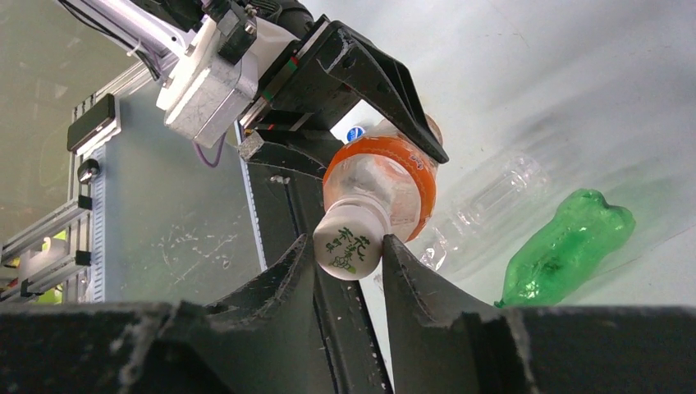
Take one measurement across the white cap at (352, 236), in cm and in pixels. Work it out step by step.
Physical span ≈ 3.8 cm
Edges: (330, 273), (375, 201)
Apparent span = √((375 − 330)² + (273 − 201)²) = 85 px
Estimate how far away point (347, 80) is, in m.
0.20
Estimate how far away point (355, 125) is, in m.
0.51
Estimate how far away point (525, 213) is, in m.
0.39
